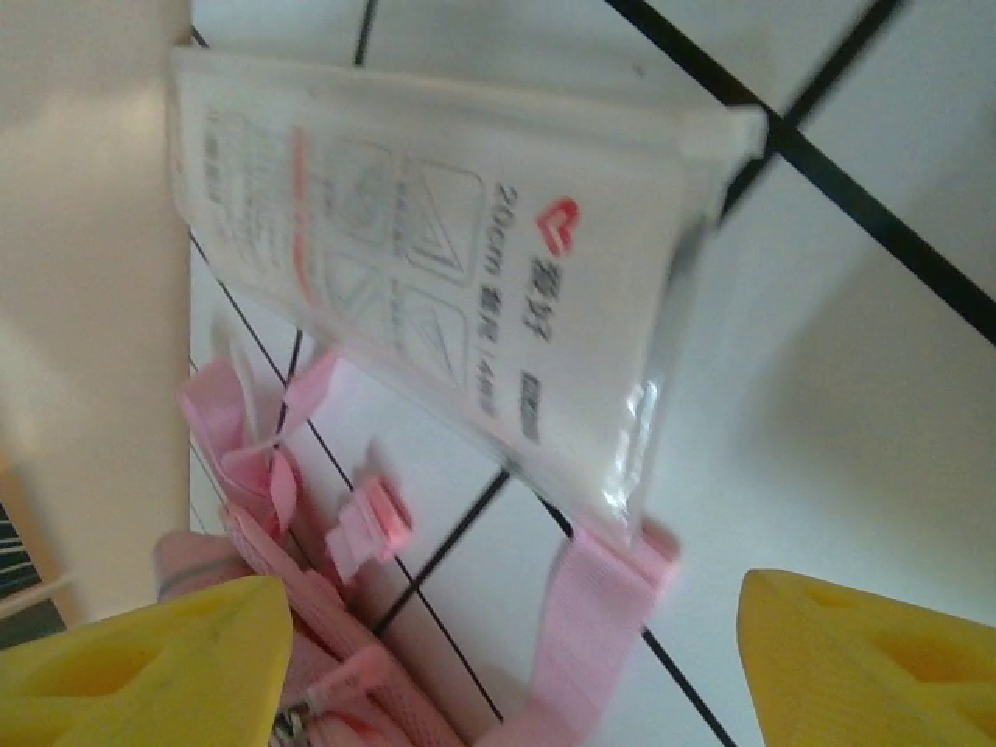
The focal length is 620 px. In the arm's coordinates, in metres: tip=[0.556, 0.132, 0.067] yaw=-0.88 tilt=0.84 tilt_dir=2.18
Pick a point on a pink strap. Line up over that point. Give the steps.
Pink strap: pixel (598, 623)
Going straight down, the gripper lands at: (689, 486)
Gap right in the picture ≈ -0.021 m
Gap up in the picture ≈ -0.050 m
Picture right, in the arm's axes = (cos(yaw), sin(yaw)) = (cos(-0.88), sin(-0.88)) = (0.637, -0.771)
Picture up, in the arm's axes = (-sin(yaw), cos(yaw)) = (0.771, 0.637)
Move = gap right × picture right + gap up × picture up = -0.021 × (0.637, -0.771) + (-0.050) × (0.771, 0.637) = (-0.052, -0.016) m
Goal = tip + move = (0.556, 0.132) + (-0.052, -0.016) = (0.504, 0.116) m
Distance to move = √((-0.052)² + (-0.016)²) = 0.054 m
Lined up to begin with (within 0.02 m)? 0.054 ≥ 0.02, so no
